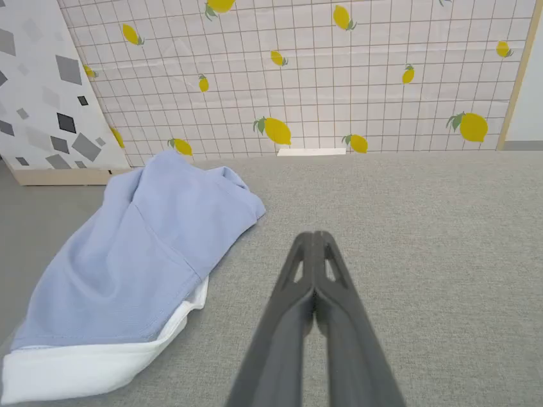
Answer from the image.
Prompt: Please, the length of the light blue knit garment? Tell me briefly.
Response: around 25 centimeters

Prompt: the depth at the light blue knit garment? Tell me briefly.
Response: It's 24 centimeters away.

